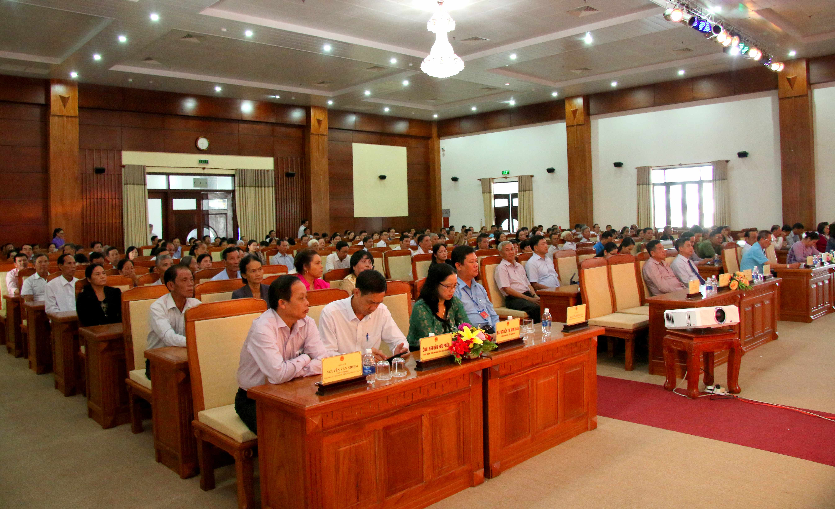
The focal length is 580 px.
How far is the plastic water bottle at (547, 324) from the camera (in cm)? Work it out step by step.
Edges: (546, 308), (546, 337)
Physical span: about 19.0 cm
Span in the image = 337 - 308 = 29 px
Depth = focal length * physical span / span in the image = 580 * 19.0 / 29 = 380.0 cm
